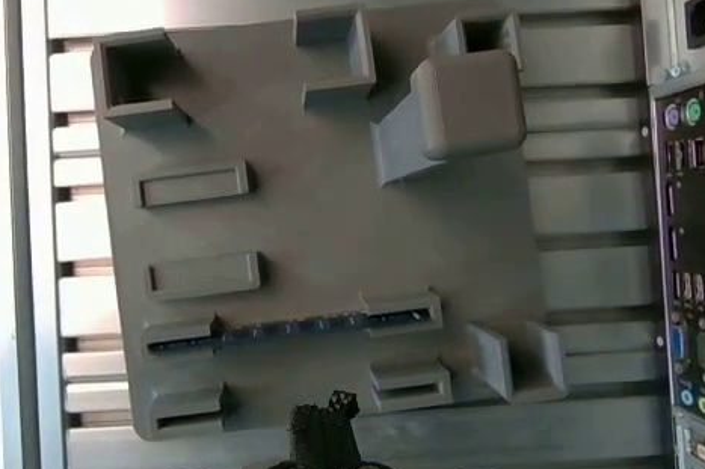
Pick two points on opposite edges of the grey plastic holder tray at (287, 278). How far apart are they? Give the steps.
True span ≈ 21.6 cm
Opposite edges: (112, 240), (528, 193)
Span in pixels = √((528 − 112)² + (240 − 193)²) = 419 px
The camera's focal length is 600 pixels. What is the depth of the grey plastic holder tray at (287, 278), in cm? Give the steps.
Depth = focal length × true span / span in pixels = 600 × 21.6 / 419 = 30.9 cm
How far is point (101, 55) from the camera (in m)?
0.272
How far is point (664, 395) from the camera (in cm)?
31.1
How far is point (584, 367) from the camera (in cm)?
31.2
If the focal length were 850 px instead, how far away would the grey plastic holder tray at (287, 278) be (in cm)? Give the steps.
Depth = focal length × true span / span in pixels = 850 × 21.6 / 419 = 43.8 cm
